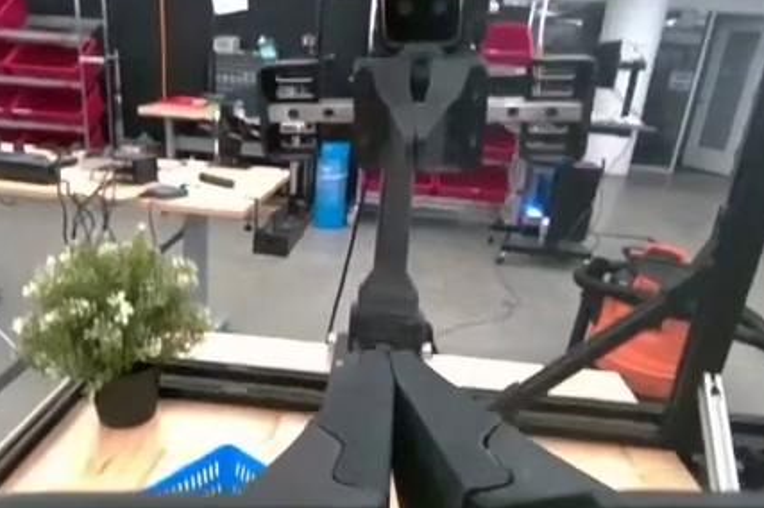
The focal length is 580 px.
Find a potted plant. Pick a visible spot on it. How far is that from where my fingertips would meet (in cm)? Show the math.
Where the fingertips would meet: at (391, 381), depth ≈ 11.0 cm
Potted plant: at (115, 319), depth ≈ 56.7 cm
Ahead = object depth − fingertip depth = 56.7 − 11.0 = 45.7 cm
Right of the fingertips ≈ -22.8 cm
Down from the fingertips ≈ 1.9 cm
Total distance = √(ahead² + right² + down²) = √(45.7² + (-22.8)² + 1.9²) = 51.1 cm
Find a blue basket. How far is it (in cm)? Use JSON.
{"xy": [219, 474], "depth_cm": 55.2}
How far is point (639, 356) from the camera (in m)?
2.241
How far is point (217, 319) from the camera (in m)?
2.851
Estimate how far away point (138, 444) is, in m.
0.636
